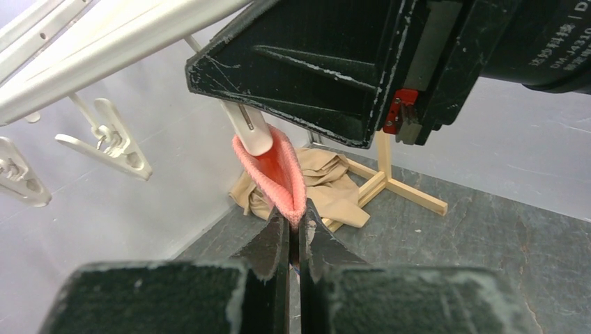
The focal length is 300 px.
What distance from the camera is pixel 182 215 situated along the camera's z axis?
0.646 m

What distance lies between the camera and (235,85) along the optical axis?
12.1 centimetres

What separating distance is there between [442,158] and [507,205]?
0.155 meters

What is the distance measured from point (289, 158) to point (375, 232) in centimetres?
46.3

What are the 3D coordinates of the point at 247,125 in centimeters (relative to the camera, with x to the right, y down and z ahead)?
(-2.5, -2.0, 14.2)

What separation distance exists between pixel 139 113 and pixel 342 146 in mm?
501

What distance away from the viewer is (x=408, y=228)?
550mm

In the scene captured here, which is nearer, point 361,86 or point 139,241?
point 361,86

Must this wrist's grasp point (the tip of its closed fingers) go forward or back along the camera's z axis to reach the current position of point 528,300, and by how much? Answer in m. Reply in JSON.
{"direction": "forward", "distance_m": 0.263}

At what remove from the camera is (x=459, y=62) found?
8.3 cm

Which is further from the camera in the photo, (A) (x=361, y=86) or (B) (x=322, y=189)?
(B) (x=322, y=189)

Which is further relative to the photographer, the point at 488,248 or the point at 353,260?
the point at 488,248

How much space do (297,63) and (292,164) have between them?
0.047m

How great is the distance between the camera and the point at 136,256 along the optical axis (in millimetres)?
592

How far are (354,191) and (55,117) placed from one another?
0.517 metres

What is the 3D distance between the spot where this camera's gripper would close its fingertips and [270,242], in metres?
0.059

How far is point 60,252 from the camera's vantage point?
0.498 m

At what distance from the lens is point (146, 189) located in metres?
0.573

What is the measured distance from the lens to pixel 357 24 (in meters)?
0.096

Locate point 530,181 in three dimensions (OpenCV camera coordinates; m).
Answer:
(0.425, 0.025, 0.550)

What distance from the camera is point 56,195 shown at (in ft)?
1.553

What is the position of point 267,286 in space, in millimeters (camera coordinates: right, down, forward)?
(-5, 17, 42)

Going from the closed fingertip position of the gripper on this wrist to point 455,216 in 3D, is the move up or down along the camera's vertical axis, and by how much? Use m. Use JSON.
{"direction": "down", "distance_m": 0.071}

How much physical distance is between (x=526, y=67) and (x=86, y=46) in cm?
16.8

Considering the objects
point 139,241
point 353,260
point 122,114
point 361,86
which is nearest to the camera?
point 353,260

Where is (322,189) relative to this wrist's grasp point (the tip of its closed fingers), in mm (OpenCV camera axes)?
(48, 27, 480)

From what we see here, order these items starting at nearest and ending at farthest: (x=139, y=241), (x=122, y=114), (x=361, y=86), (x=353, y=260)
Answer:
(x=353, y=260) < (x=361, y=86) < (x=122, y=114) < (x=139, y=241)
